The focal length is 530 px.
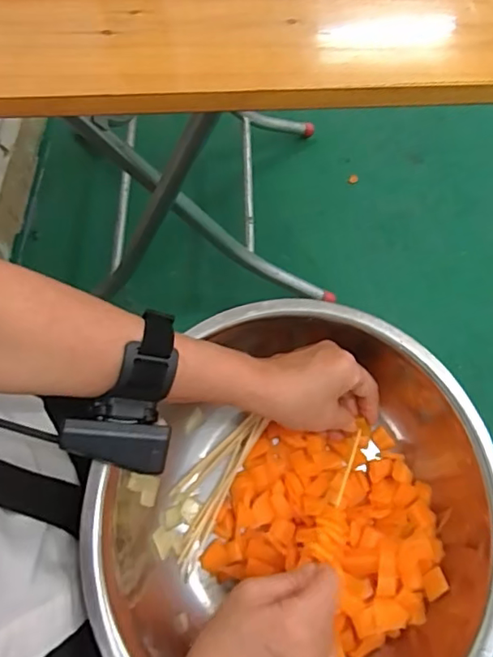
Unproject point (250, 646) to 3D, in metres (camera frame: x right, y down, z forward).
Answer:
(0.005, 0.174, 0.344)

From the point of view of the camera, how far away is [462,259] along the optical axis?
1082 millimetres

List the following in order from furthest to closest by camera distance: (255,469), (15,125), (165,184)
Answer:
(15,125), (165,184), (255,469)

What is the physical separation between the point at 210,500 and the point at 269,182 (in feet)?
2.780

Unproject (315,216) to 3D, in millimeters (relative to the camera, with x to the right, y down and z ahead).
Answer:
(158, -259, 1146)

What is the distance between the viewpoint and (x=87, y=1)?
38.0cm

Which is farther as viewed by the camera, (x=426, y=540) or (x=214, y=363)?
(x=426, y=540)

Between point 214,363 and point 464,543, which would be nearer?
point 214,363

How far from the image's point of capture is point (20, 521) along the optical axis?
0.389 metres

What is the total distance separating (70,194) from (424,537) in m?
1.084

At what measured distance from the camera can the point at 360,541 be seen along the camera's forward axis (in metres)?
0.457

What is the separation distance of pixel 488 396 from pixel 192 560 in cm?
74.2

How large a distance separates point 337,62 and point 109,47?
0.552ft

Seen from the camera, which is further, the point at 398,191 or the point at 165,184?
the point at 398,191

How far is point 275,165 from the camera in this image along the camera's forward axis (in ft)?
3.899

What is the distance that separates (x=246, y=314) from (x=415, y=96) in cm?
20.9

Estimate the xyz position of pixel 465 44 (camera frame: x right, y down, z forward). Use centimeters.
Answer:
(16.3, -21.0, 34.4)

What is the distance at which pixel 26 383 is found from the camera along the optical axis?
346 millimetres

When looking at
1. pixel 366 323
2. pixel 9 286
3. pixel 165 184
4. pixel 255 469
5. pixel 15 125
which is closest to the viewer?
pixel 9 286

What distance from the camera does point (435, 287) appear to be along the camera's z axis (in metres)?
1.084

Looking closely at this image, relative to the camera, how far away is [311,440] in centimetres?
48.1

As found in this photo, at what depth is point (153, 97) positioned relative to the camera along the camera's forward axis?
1.125ft

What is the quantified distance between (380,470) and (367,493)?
2.2 centimetres
